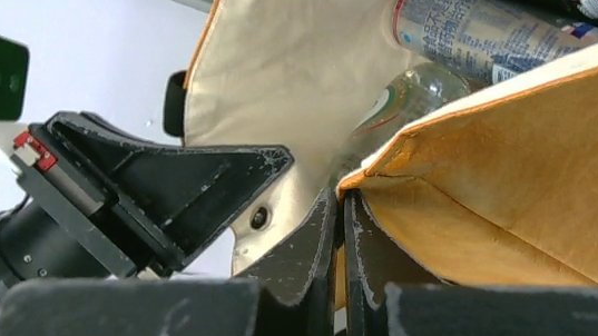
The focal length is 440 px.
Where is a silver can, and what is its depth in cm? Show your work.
Position in the image: (476, 28)
Endpoints: (484, 80), (507, 3)
Span in pixels = √((507 - 484)² + (80 - 3)²) = 80 px
True span ≈ 4.5 cm
Distance = focal length · true span / span in pixels = 440 · 4.5 / 80 = 24.8 cm
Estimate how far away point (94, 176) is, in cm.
21.2
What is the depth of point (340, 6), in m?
0.264
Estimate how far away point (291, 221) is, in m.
0.259
